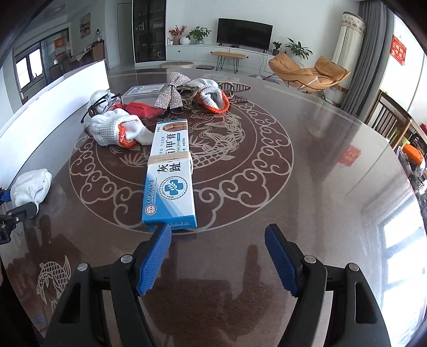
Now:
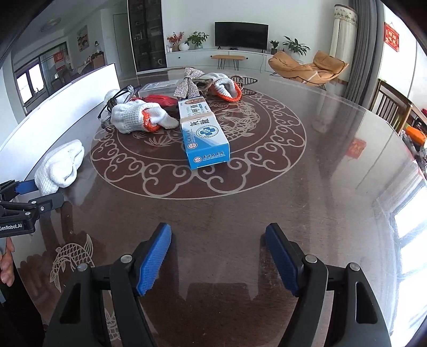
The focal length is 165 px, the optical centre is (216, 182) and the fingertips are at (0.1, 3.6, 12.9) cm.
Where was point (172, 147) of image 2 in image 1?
[144, 170]
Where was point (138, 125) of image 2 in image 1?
[114, 140]
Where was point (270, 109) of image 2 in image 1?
[258, 125]
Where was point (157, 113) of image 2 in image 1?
[133, 128]
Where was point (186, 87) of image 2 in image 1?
[169, 96]
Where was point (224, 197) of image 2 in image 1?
[191, 234]
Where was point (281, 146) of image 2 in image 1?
[263, 174]
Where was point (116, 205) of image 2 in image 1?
[90, 229]
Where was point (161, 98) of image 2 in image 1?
[141, 107]
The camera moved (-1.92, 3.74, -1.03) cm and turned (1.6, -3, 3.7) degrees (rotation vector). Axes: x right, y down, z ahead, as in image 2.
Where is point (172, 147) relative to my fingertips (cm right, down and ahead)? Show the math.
In image 1: (144, 170)
Lens distortion: small
Without the rotation = (144, 170) rotated by (-1.6, 3, -3.7) degrees = (154, 179)
Disparity in y = 179 - 147 = 32 px
Pixels from centre = 179 - 182 = -3 px
Depth = (focal length * move down - pixels from centre * move ahead) / disparity = (165 * 3.74 - (-3) * (-1.03)) / 32 = (617.1 - 3.09) / 32 = 614.01 / 32 = 19.2 cm
Right of the camera: about -5.3 cm
Down from the camera: about -4.3 cm
Offset = (right, down, depth) - fingertips = (-5.3, -4.3, 19.2) - (0.1, 3.6, 12.9) = (-5.4, -7.9, 6.3) cm
If I closed now, would that point be between the fingertips? no
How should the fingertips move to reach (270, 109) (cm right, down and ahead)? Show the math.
In image 1: (258, 125)
Lens distortion: too large to triangulate
Depth by eye: about 26.0 cm
Right of the camera: about 9.6 cm
Down from the camera: about -12.9 cm
Offset = (right, down, depth) - fingertips = (9.6, -12.9, 26.0) - (0.1, 3.6, 12.9) = (9.5, -16.5, 13.1) cm
If I closed now, would that point be between the fingertips? no
